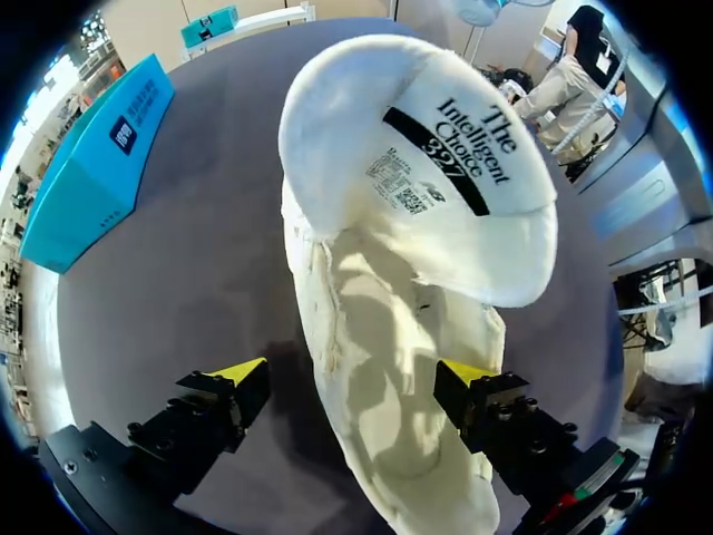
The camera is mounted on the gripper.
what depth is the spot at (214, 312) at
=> 17.8 centimeters
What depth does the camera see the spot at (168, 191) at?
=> 21.2 centimeters
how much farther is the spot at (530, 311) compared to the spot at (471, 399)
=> 11.7 centimeters
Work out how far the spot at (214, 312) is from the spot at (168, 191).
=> 17.8 centimeters
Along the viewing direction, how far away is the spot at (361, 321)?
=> 16.7 centimeters
